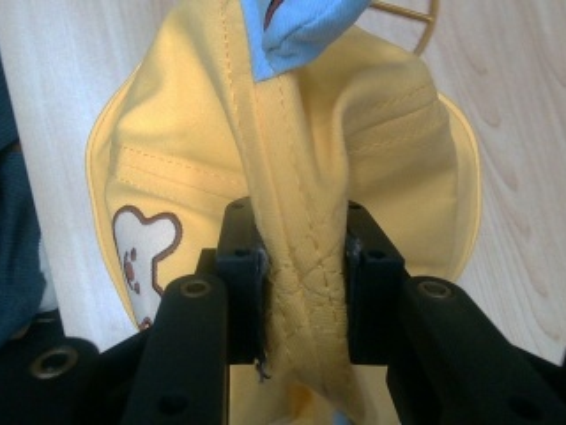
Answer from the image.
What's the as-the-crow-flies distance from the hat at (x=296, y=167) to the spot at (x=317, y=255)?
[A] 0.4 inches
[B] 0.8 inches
B
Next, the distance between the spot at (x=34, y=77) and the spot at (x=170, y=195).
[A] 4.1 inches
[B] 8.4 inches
B
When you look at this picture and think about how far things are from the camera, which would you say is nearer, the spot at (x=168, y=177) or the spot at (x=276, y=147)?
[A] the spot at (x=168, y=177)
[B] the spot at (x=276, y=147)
B
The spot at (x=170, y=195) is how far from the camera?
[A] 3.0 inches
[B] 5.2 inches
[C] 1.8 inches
B
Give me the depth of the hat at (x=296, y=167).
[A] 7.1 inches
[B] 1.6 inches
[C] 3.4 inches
C
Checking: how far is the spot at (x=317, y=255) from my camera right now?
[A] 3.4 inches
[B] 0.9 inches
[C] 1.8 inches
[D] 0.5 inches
A
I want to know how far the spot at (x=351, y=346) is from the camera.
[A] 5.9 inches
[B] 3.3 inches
B
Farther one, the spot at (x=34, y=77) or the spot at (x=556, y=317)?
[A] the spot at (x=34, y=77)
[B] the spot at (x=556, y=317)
B
